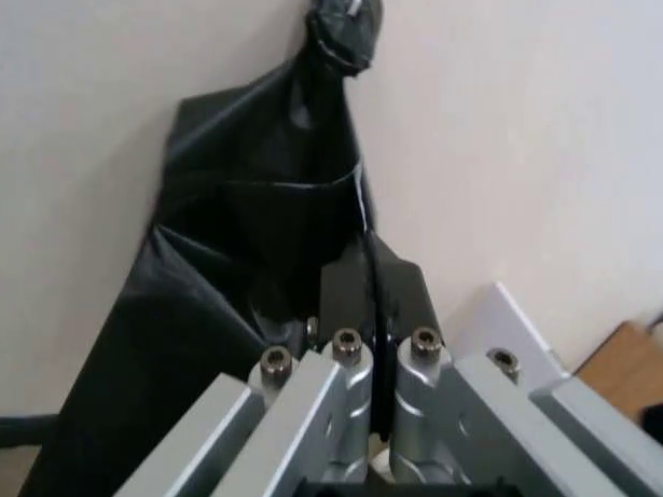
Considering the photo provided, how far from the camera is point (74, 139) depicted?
35.1 cm

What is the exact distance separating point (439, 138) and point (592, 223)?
633 mm

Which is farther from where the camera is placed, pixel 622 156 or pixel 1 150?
pixel 622 156

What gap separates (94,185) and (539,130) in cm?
69.7

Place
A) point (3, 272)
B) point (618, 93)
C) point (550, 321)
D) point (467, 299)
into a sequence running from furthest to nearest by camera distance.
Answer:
point (550, 321)
point (467, 299)
point (618, 93)
point (3, 272)

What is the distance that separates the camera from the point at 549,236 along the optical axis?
2.782 ft

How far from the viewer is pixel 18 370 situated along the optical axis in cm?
45.8

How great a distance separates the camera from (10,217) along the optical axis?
363 millimetres

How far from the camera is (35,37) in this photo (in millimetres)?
302

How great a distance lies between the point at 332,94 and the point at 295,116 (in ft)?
0.151

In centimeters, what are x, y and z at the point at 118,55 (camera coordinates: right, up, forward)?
(-20.3, 13.8, 33.1)

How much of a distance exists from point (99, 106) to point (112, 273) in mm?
168

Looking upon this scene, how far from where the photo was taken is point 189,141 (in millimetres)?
345

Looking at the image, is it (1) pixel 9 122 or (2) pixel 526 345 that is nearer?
(1) pixel 9 122

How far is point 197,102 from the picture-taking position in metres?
0.356

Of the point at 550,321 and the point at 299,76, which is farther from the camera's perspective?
the point at 550,321

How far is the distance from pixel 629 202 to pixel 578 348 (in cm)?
68.0

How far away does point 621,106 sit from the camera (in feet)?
2.260

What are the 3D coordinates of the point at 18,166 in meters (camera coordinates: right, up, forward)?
(-0.310, 0.061, 0.344)

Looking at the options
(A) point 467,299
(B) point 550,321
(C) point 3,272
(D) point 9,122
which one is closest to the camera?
(D) point 9,122

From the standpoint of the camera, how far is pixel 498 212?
27.90 inches

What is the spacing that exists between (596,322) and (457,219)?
1.079m

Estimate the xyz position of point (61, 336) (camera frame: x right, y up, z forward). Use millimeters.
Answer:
(-357, -88, 459)
